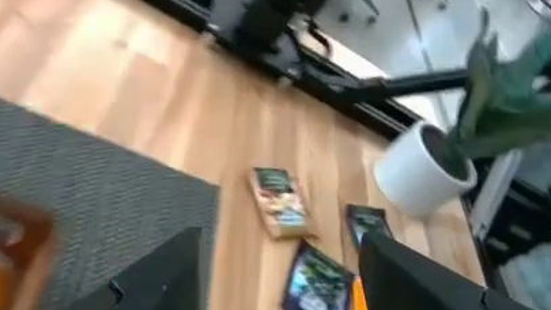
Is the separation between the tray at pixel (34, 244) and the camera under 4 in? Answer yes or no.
no

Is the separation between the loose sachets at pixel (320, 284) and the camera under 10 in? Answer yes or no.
no

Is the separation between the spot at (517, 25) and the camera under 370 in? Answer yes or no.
yes

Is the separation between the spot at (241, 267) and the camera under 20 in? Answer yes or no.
yes

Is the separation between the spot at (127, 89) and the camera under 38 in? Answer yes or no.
yes

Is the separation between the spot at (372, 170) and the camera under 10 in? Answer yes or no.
no

